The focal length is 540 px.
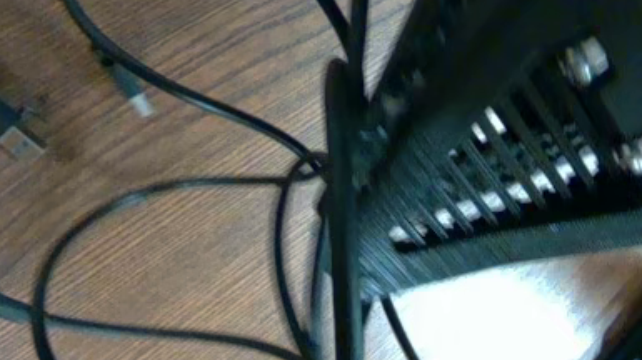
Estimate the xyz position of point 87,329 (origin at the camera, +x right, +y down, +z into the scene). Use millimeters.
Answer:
(-97, 63, 229)

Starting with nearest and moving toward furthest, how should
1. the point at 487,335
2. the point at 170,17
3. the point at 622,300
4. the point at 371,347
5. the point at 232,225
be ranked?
the point at 170,17, the point at 232,225, the point at 371,347, the point at 487,335, the point at 622,300

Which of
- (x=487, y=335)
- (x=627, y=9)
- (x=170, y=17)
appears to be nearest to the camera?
(x=627, y=9)

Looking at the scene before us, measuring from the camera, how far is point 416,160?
0.336 feet

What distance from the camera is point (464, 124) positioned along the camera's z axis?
9.6 centimetres

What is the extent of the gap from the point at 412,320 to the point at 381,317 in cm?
2.3

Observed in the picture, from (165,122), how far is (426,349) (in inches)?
7.84

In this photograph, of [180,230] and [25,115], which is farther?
[180,230]

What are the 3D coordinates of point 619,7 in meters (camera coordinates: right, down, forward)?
(0.043, -0.025, 0.076)

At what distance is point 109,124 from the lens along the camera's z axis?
0.737 ft

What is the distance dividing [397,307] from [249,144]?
5.07 inches

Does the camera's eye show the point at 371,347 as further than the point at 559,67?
Yes

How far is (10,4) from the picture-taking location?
206mm

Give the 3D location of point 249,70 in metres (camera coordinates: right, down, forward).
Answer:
(-0.031, -0.048, 0.249)

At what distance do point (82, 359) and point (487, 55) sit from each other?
0.699ft

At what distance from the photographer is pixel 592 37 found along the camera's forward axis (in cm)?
8.1

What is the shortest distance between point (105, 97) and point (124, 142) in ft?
0.061

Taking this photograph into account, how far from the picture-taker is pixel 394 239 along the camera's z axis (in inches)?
4.50

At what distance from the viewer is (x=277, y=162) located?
260 mm

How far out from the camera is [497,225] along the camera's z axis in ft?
0.349

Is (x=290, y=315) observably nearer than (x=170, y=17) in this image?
No

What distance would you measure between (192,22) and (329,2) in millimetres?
66

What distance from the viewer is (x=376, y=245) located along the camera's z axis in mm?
115
